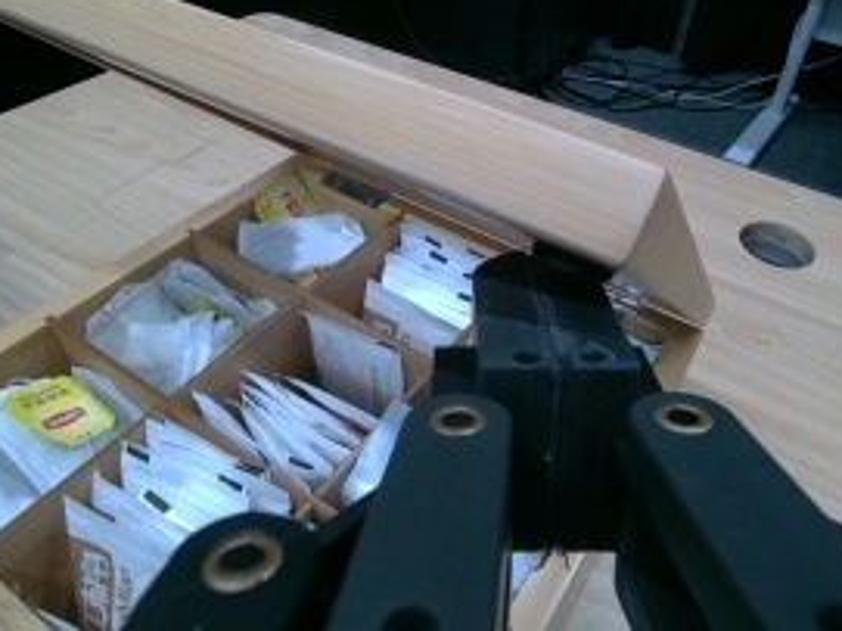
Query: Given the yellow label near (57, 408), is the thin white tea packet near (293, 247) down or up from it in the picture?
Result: Up
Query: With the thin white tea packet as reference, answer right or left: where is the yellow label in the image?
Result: Left
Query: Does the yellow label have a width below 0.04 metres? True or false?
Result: True
